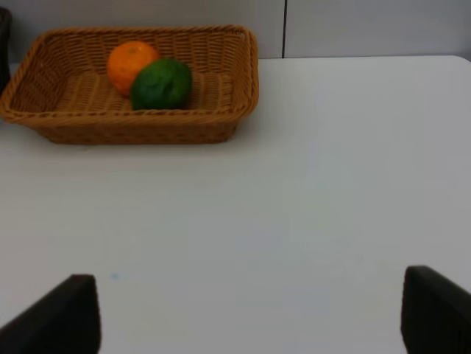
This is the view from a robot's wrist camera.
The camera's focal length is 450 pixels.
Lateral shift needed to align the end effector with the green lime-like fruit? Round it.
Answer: 3 inches left
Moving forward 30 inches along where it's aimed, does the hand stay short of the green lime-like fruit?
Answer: no
